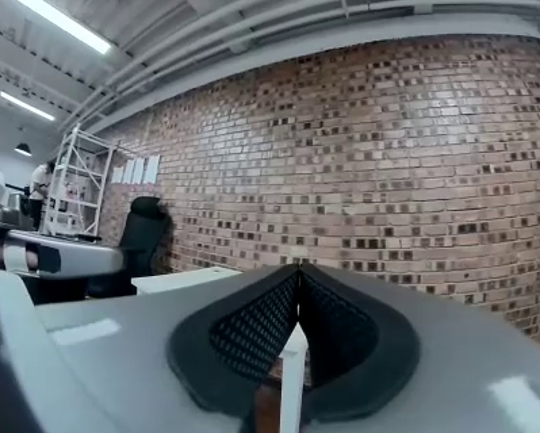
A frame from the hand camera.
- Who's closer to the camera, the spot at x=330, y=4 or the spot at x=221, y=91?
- the spot at x=330, y=4
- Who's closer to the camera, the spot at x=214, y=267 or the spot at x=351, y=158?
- the spot at x=351, y=158
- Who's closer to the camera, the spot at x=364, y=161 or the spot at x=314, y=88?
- the spot at x=364, y=161
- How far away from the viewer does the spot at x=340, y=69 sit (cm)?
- 106.0cm
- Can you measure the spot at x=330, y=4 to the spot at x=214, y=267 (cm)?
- 210.0cm
